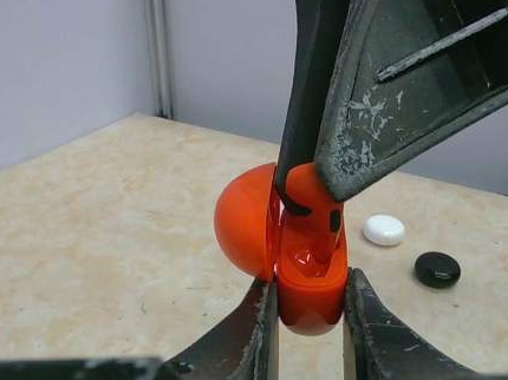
Question: I need the width of the black disc.
Answer: 47 millimetres

